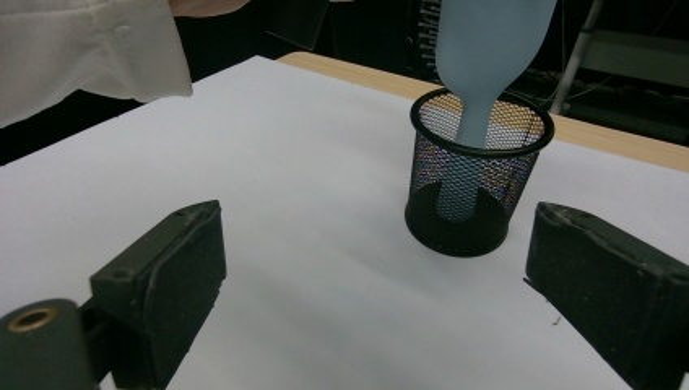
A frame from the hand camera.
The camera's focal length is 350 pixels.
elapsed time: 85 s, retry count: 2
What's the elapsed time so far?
85 seconds
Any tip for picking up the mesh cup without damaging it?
Grip it gently by the rim or sides so the thin mesh doesn't bend, and keep it upright so nothing falls out.
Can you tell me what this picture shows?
Two dark gripper fingers face a black mesh cup holding a blue-grey brush on a white surface, with a pale sleeve at the upper left.
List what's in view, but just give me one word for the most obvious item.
Cup
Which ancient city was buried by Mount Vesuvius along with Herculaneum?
Pompeii
Guess how far pixel column 496, row 90 is from the lens.
21.0 centimetres
Tell me if pixel column 632, row 197 is farther away than the hairbrush located at column 488, row 49. (Y/N)
Y
What's the spatial distance between pixel column 415, row 286 and the hairbrush located at column 488, row 49?
15.7 centimetres
